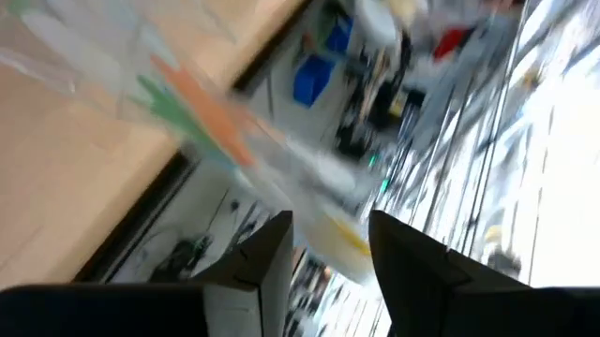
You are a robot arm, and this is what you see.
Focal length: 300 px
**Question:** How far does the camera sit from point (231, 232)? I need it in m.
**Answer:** It's 3.277 m away.

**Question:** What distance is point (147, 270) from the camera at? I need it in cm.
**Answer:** 201.1 cm, roughly.

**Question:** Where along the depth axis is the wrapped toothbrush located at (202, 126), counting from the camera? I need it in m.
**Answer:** 0.137 m or so.

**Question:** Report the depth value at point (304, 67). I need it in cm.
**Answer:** Somewhere near 315.2 cm.

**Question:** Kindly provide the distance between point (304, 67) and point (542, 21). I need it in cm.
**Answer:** The distance is about 362.9 cm.

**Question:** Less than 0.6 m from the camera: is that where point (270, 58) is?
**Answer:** Yes

